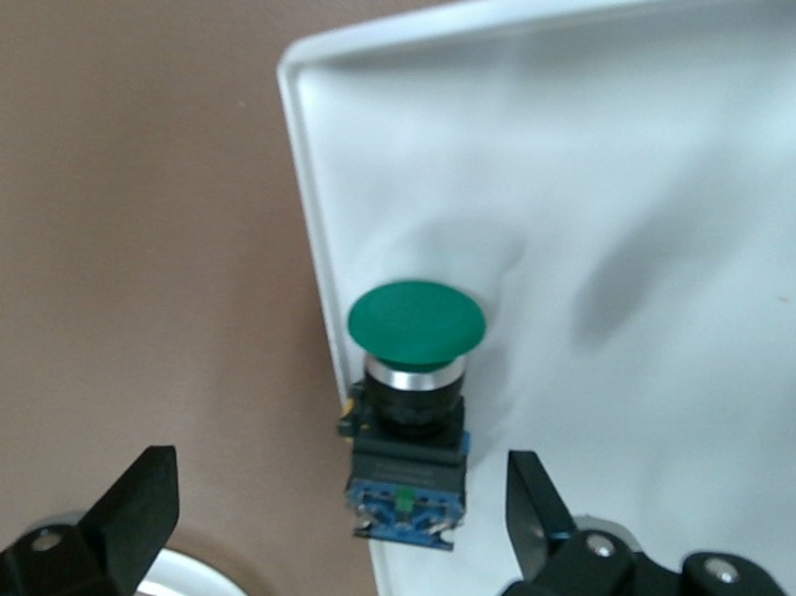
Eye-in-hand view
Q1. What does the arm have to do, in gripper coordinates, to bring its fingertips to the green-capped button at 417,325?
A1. Right by 2.4 centimeters, then up by 2.9 centimeters, then forward by 5.3 centimeters

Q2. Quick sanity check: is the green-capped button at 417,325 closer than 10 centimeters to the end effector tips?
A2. Yes

